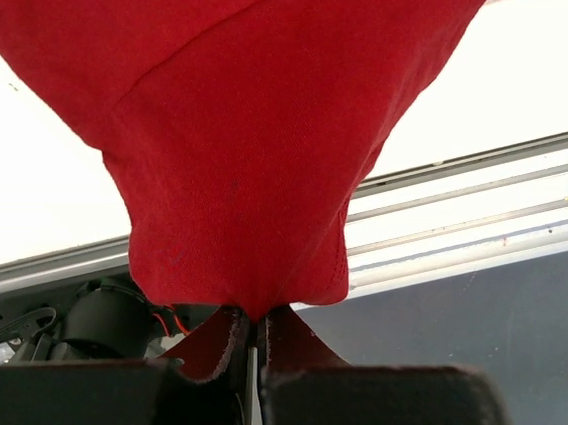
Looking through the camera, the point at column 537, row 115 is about 10.3 inches away.
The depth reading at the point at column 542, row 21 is 9.2 inches.
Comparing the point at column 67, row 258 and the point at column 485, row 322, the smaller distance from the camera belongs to the point at column 67, row 258.
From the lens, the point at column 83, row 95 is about 8.7 inches away.
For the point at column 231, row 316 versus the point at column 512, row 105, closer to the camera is the point at column 231, row 316.
